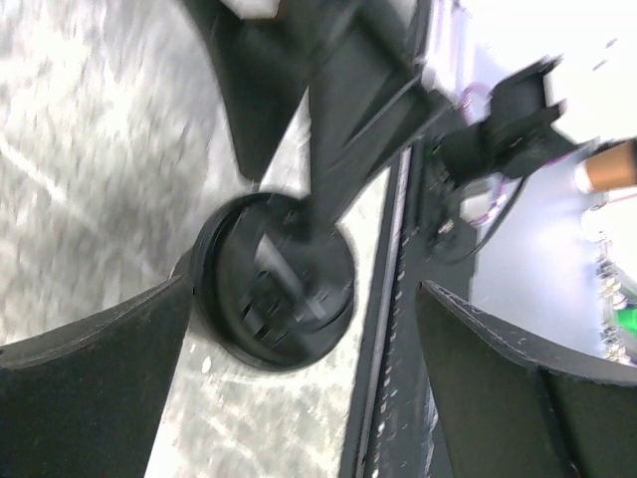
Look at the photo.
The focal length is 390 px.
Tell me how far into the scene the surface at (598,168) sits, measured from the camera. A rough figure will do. About 28 in
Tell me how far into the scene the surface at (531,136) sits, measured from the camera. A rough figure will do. About 14 in
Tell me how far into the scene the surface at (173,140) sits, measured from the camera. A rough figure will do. About 11 in
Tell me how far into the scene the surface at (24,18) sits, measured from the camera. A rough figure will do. About 10 in
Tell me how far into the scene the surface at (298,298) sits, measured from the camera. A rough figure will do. About 7 in
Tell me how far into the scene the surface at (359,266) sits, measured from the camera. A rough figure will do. About 14 in
